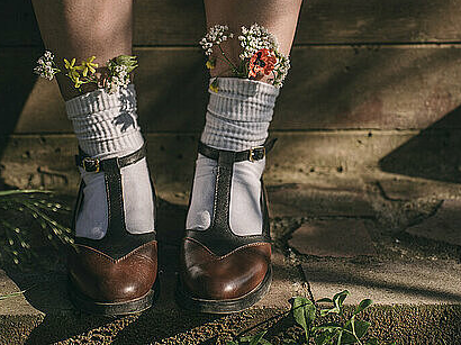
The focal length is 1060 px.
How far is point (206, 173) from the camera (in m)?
1.186
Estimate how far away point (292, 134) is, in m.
1.491
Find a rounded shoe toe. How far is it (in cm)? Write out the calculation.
Location: (223, 270)
Edge pixels: (180, 273), (269, 268)
Size in pixels = sqrt((269 - 180)^2 + (273 - 268)^2) = 89 px
Physical size ≈ 9.3 cm
Distance from the camera = focal length * physical size / size in pixels = 1060 * 9.3 / 89 = 110.8 cm
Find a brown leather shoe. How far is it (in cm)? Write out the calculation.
Location: (115, 253)
Edge pixels: (110, 159), (115, 314)
Size in pixels = sqrt((115 - 110)^2 + (314 - 159)^2) = 155 px
Physical size ≈ 16.2 cm
Distance from the camera = focal length * physical size / size in pixels = 1060 * 16.2 / 155 = 110.8 cm
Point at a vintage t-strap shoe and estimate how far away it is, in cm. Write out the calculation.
Location: (226, 252)
Edge pixels: (217, 312), (240, 153)
Size in pixels = sqrt((240 - 217)^2 + (312 - 153)^2) = 161 px
Physical size ≈ 16.9 cm
Distance from the camera = focal length * physical size / size in pixels = 1060 * 16.9 / 161 = 111.3 cm
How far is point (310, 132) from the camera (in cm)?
149.3
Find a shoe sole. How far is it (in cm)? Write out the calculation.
Location: (223, 303)
Edge pixels: (178, 303), (267, 292)
Size in pixels = sqrt((267 - 178)^2 + (303 - 292)^2) = 90 px
Physical size ≈ 9.2 cm
Distance from the camera = focal length * physical size / size in pixels = 1060 * 9.2 / 90 = 108.4 cm
